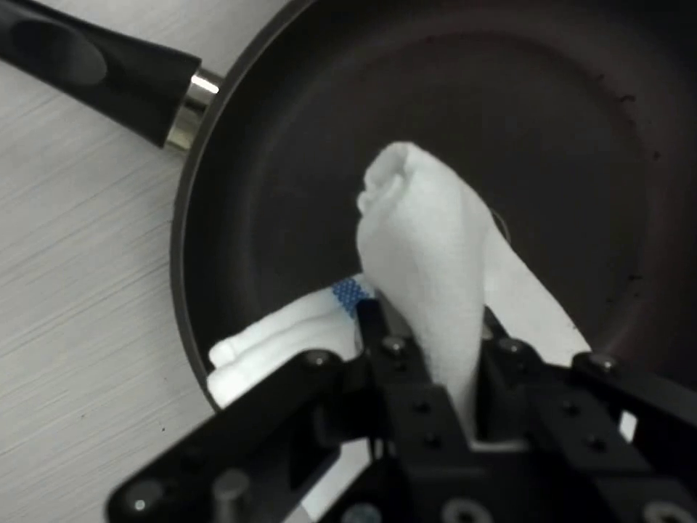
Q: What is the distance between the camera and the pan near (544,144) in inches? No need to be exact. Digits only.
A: 11
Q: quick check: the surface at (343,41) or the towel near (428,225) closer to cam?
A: towel near (428,225)
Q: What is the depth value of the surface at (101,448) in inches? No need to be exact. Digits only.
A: 13
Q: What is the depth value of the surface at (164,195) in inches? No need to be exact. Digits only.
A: 11
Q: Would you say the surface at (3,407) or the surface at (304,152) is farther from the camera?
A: surface at (3,407)
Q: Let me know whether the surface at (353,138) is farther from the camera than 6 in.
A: Yes
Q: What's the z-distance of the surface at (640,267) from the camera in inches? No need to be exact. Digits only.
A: 12
